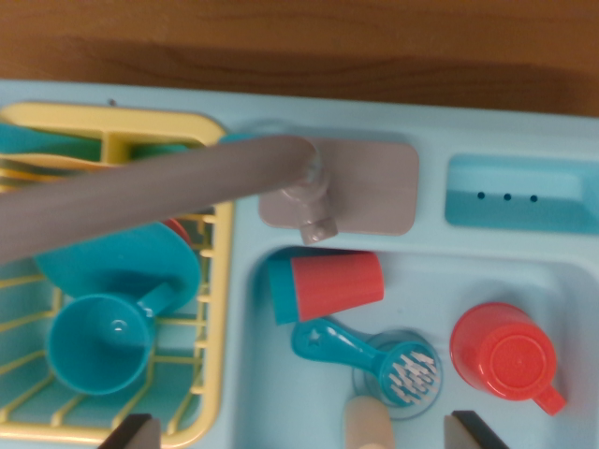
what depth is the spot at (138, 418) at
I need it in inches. 5.5
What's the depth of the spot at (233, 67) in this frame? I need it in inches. 16.5
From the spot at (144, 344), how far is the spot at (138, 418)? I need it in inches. 9.1
